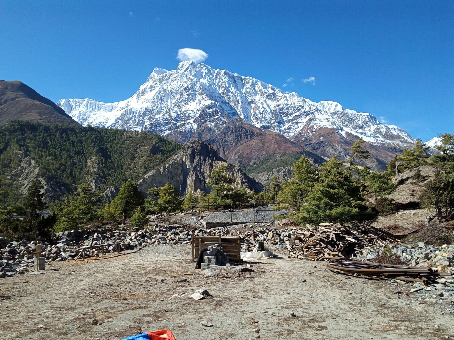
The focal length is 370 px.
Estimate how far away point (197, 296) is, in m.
9.270
